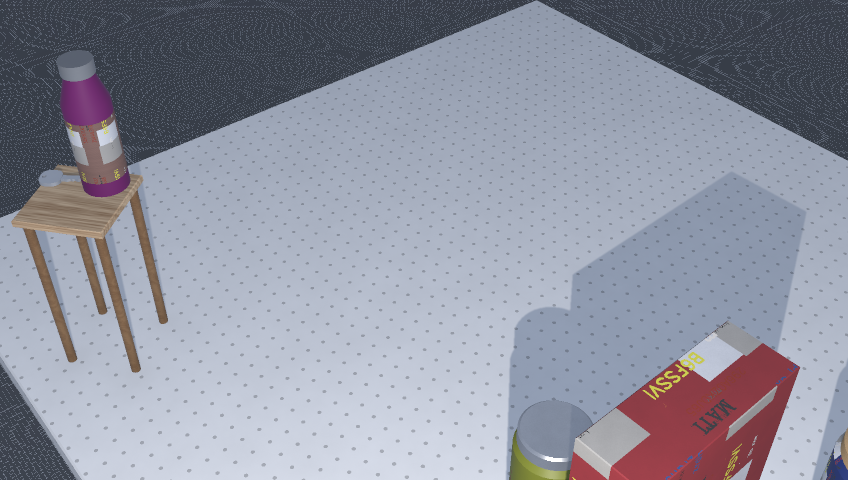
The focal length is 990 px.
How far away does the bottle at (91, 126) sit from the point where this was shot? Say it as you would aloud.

eighty-six centimetres

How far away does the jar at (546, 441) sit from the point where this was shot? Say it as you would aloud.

seventy-five centimetres

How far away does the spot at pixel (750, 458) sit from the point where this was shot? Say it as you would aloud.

seventy-five centimetres

